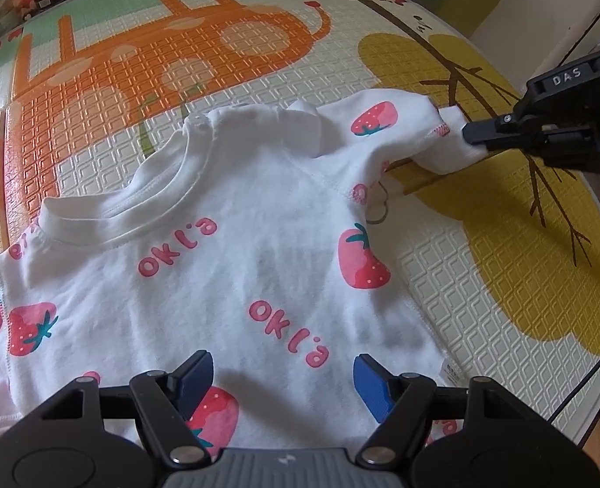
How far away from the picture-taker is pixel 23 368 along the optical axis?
5.05 inches

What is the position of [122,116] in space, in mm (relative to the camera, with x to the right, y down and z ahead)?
(-142, -108, 224)

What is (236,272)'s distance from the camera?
0.178 m

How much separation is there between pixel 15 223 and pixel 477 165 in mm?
380

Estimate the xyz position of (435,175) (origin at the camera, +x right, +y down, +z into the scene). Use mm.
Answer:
(107, -55, 239)

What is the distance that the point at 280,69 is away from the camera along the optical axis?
0.878 ft

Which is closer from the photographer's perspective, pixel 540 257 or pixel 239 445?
pixel 239 445

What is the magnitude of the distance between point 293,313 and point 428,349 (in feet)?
0.271

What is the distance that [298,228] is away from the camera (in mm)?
193

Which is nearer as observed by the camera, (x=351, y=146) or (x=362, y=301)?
(x=362, y=301)

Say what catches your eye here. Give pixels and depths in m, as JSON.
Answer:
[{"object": "patterned play mat", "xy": [480, 276], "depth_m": 0.208}, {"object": "small white T-shirt", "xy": [205, 285], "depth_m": 0.172}]

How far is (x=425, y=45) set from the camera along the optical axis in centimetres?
33.8

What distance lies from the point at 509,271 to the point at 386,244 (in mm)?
108

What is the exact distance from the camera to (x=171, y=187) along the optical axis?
0.192 metres

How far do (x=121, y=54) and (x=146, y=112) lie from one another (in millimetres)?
116

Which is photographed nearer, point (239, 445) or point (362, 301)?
point (239, 445)

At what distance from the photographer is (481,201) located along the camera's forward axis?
23.7cm

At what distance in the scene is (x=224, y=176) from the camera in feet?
0.659
